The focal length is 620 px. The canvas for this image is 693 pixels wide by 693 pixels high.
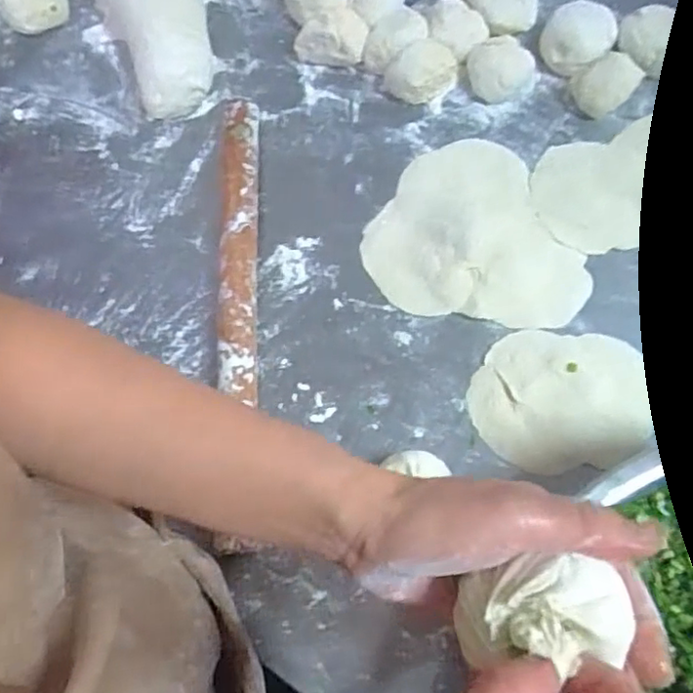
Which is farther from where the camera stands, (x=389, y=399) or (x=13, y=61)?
(x=13, y=61)

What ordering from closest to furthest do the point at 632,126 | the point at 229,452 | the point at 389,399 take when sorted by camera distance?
the point at 229,452
the point at 389,399
the point at 632,126

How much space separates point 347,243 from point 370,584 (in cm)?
37.1

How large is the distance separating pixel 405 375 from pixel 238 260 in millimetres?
176

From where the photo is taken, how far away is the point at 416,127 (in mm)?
612

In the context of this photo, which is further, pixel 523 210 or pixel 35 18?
pixel 35 18

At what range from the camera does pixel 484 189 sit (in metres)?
0.572

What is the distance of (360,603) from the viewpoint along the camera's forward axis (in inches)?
18.97

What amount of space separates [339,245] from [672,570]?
14.77 inches

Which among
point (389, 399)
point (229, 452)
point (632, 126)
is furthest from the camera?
point (632, 126)

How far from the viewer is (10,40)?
659 mm

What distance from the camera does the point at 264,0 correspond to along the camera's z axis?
25.90 inches

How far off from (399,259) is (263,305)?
130 millimetres

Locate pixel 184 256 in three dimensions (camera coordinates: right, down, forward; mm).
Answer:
(-150, -84, 579)

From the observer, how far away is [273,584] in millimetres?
489

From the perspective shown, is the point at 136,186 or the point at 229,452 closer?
the point at 229,452

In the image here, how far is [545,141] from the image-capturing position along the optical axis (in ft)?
1.977

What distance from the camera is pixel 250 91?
63.6 centimetres

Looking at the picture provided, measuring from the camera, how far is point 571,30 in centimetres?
59.2

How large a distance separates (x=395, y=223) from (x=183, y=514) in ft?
1.222

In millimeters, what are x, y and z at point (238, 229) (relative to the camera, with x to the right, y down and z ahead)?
(-95, -103, 547)

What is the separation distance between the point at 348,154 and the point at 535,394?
0.292m

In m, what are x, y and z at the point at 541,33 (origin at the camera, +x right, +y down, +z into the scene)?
(0.189, -0.304, 0.605)
